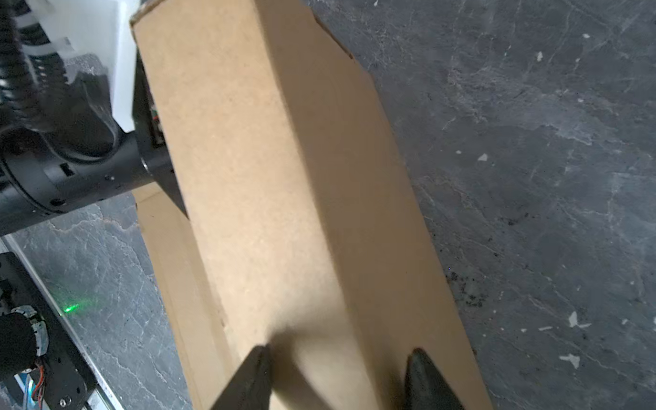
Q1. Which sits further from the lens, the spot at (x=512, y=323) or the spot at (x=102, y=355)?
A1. The spot at (x=102, y=355)

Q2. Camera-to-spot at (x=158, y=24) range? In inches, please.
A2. 3.9 inches

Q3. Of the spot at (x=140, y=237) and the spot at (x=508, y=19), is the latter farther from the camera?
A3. No

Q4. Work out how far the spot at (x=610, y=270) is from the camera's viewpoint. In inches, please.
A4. 7.7 inches

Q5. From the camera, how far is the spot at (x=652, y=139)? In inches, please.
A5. 7.1 inches

